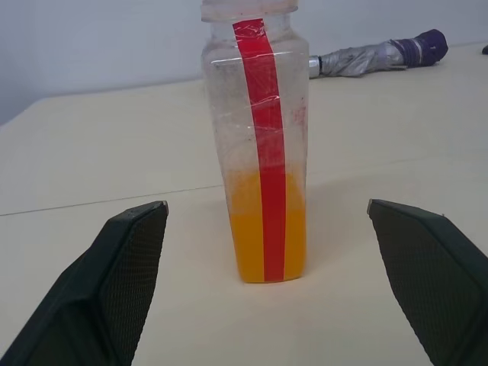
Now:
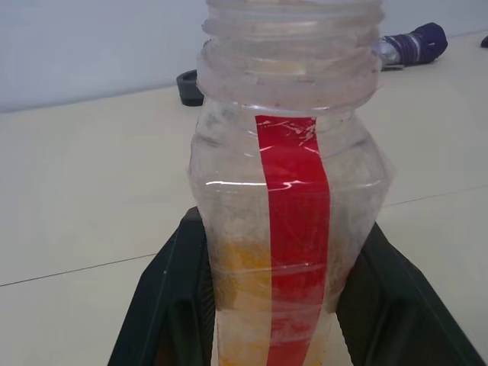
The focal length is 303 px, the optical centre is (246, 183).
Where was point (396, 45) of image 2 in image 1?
[400, 47]
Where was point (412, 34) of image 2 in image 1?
[415, 39]
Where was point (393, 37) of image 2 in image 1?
[397, 41]
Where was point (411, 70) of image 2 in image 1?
[413, 71]
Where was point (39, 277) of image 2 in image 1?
[84, 207]
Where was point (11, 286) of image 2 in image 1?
[63, 211]
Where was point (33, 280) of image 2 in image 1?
[80, 208]
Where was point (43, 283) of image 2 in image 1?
[88, 210]
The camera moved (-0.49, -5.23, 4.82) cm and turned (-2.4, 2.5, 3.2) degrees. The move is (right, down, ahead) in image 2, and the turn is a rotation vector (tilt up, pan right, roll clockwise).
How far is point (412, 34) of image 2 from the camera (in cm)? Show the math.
Same point in image 1: (415, 39)
Lens distortion: small
Corrected for the turn = (415, 39) rotated by (2.4, -2.5, -3.2) degrees = (393, 18)
Parallax in x = 393 - 412 = -19 px
Pixels from centre = 393 - 246 = 147 px
Depth = (focal length * move right - pixels from centre * move ahead) / parallax = (303 * (-0.49) - 147 * 4.82) / (-19) = (-148.47 - 708.54) / (-19) = -857.01 / (-19) = 45.1 cm
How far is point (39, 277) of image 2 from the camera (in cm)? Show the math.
Same point in image 1: (84, 207)
Lens distortion: small
Corrected for the turn = (84, 207) rotated by (2.4, -2.5, -3.2) degrees = (68, 204)
Parallax in y = 204 - 277 = -73 px
Pixels from centre = 204 - 183 = 21 px
Depth = (focal length * move down - pixels from centre * move ahead) / parallax = (303 * (-5.23) - 21 * 4.82) / (-73) = (-1584.69 - 101.22) / (-73) = -1685.91 / (-73) = 23.1 cm
